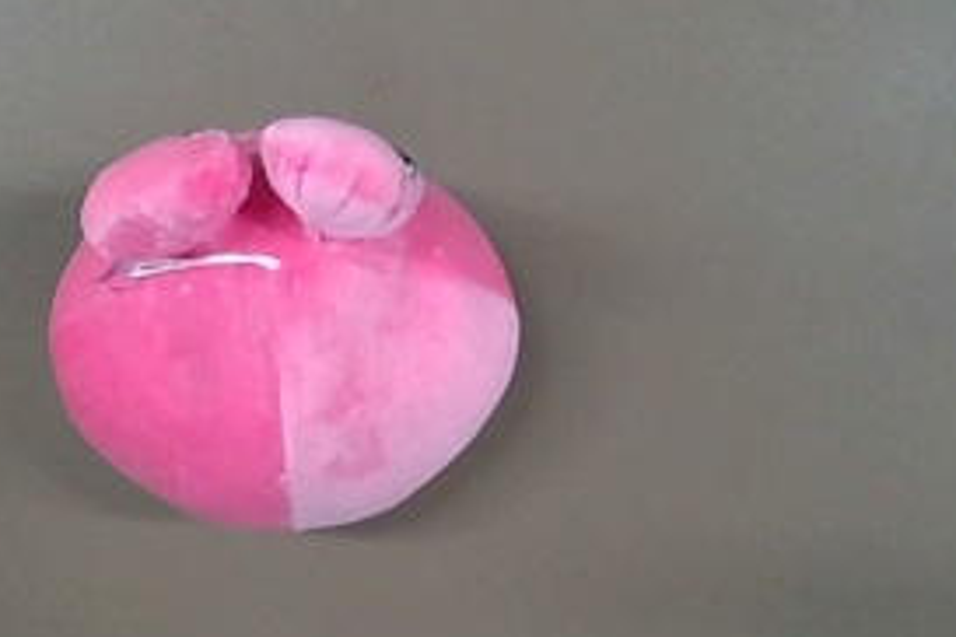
1. Does hugging the left side of the frame give more or less clearance from the toy at pixel <285, 327> than hugging the right side?
less
2. If each half of the frame held a separate inventory, which half's inventory, right or left, would contain the toy at pixel <285, 327>?
left
